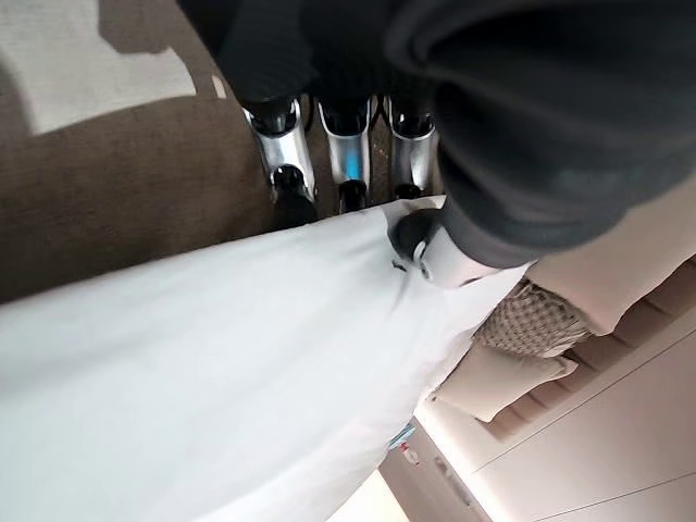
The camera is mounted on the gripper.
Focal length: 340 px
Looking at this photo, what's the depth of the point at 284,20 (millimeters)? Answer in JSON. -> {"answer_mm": 96}
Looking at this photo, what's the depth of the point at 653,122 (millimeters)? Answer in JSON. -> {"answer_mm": 66}
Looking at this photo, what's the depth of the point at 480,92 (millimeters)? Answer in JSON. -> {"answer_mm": 75}
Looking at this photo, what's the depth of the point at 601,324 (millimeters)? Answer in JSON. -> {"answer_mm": 1023}
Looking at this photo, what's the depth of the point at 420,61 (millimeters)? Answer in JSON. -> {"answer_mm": 78}
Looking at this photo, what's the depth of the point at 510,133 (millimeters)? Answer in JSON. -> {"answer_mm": 77}
